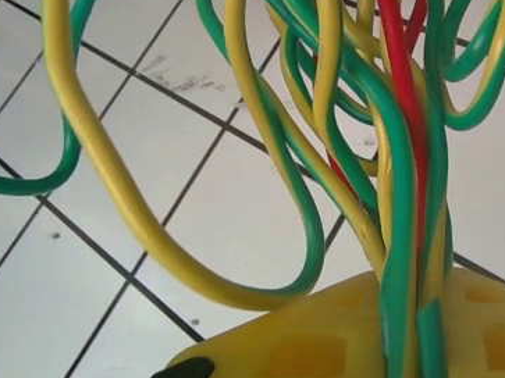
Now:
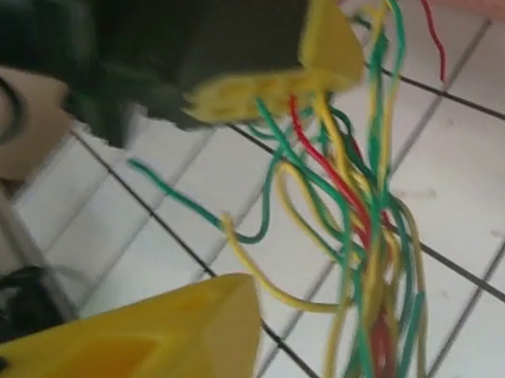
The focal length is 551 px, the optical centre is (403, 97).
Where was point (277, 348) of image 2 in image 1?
[126, 283]
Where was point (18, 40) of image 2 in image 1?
moved
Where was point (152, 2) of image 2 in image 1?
moved
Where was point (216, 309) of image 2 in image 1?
on the gripper
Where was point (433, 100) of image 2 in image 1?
out of view
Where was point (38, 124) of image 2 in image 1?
out of view
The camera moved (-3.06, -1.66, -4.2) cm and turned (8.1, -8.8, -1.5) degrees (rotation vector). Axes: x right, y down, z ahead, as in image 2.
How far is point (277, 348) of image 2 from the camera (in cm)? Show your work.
In image 1: (126, 283)
Lens distortion: small
Without the rotation = (126, 283) rotated by (-8.1, 8.8, 1.5) degrees = (207, 353)
Shift in x = 207 − 277 = -70 px
Pixels from centre = 207 − 403 = -196 px
Depth = (focal length × move right − pixels from centre × move ahead) / shift = (551 × (-3.06) − (-196) × (-4.2)) / (-70) = (-1686.06 − 823.2) / (-70) = -2509.26 / (-70) = 35.8 cm
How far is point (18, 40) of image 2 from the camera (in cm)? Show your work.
In image 1: it moved, so can't triangulate
Depth by eye ≈ 15.6 cm
